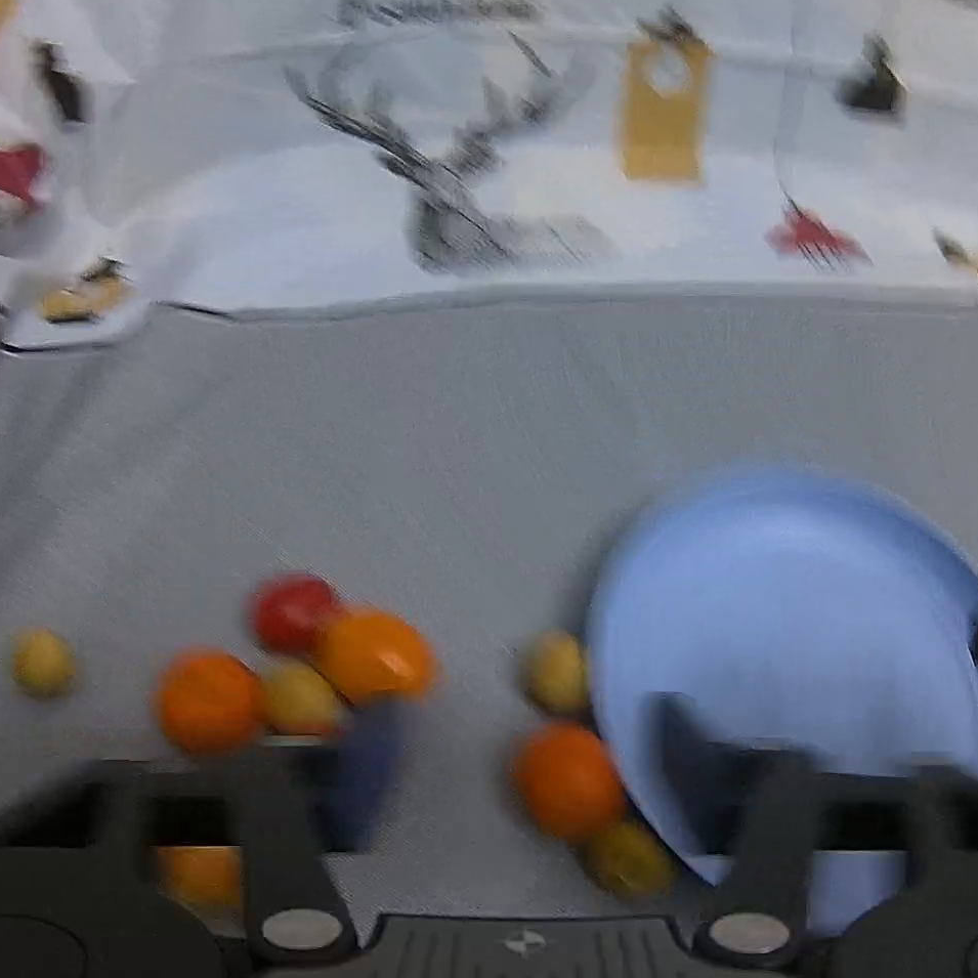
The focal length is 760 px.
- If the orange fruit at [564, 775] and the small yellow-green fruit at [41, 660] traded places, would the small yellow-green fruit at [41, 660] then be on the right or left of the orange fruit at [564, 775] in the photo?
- Right
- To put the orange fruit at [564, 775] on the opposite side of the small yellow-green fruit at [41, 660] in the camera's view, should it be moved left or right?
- Left
